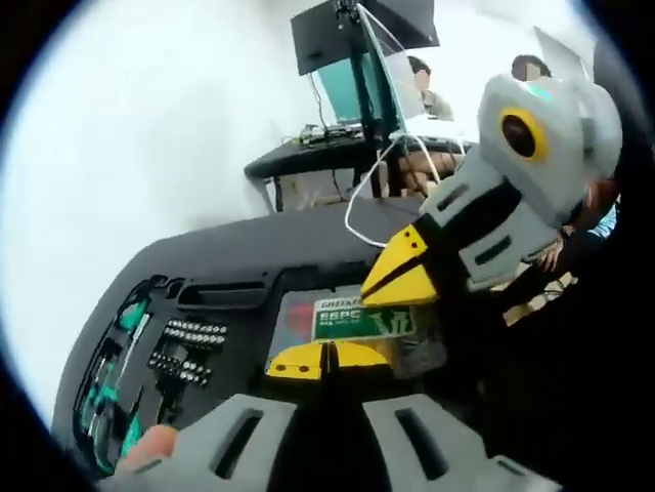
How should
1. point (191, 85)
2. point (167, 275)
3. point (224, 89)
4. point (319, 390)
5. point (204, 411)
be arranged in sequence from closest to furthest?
point (319, 390) < point (204, 411) < point (167, 275) < point (191, 85) < point (224, 89)

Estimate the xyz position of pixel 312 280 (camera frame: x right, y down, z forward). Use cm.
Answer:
(-1.5, 2.7, 17.2)

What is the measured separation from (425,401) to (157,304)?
261 millimetres

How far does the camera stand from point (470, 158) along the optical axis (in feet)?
0.381

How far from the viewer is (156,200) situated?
0.481 meters

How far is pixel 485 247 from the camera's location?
0.100 meters

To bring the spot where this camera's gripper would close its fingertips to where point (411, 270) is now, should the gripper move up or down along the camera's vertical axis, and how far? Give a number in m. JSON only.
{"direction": "up", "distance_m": 0.036}

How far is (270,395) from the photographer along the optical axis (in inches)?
2.27

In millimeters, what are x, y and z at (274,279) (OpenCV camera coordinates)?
(-48, 28, 176)

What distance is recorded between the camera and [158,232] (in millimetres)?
492

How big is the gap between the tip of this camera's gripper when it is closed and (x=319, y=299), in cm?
3.4

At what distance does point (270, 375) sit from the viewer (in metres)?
0.069

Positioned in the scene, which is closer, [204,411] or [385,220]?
[204,411]

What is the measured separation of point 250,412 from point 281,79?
1762 mm

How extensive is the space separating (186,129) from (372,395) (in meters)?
0.882

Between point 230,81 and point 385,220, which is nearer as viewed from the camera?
point 385,220

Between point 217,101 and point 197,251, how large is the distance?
0.803m

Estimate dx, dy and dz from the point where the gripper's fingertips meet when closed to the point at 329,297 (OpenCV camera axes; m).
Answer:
(0.001, -0.013, 0.031)

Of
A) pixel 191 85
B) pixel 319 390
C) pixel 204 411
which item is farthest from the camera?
pixel 191 85

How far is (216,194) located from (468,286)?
908 mm

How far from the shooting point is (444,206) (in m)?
0.125

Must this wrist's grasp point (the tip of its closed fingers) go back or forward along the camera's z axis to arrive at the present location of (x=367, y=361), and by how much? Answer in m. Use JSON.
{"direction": "back", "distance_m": 0.043}

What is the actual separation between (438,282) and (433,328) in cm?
3.1

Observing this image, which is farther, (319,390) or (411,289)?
(411,289)

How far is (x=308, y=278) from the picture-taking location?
0.174m

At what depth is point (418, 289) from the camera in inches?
4.54

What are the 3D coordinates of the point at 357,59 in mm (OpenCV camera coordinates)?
(82, -590, 498)
